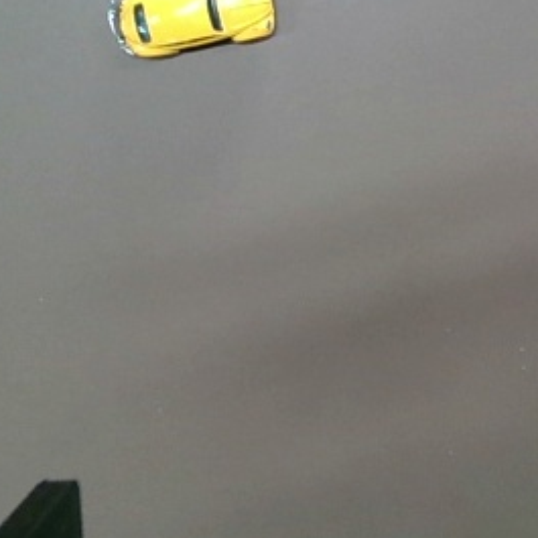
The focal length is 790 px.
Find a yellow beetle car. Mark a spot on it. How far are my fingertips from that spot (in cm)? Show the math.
Where the fingertips would meet: pixel (316, 497), depth ≈ 16.4 cm
Yellow beetle car: pixel (159, 23), depth ≈ 53.2 cm
Ahead = object depth − fingertip depth = 53.2 − 16.4 = 36.8 cm
Right of the fingertips ≈ -12.9 cm
Down from the fingertips ≈ -18.2 cm
Straight-line distance = √(ahead² + right² + down²) = √(36.8² + (-12.9)² + (-18.2)²) = 43.0 cm
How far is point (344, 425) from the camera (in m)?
0.634
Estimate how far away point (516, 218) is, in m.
0.604
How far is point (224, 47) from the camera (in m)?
0.567
